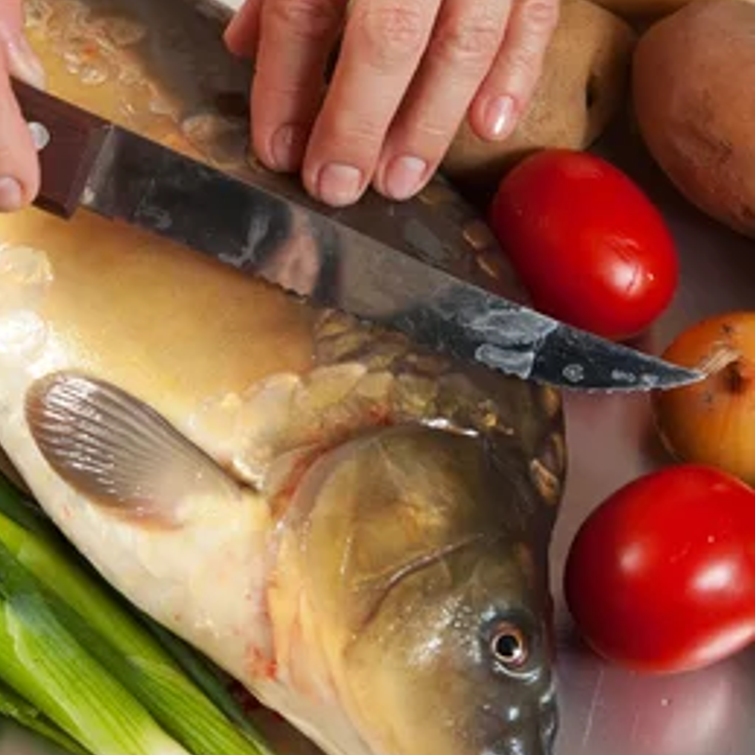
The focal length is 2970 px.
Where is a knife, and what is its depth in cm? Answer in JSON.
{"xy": [313, 252], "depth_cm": 83.9}
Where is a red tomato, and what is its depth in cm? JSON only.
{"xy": [587, 243], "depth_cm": 89.0}
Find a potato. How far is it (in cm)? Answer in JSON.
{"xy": [558, 94], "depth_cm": 93.0}
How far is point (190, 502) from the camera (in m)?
0.815
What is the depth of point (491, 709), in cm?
77.9
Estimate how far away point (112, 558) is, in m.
0.826
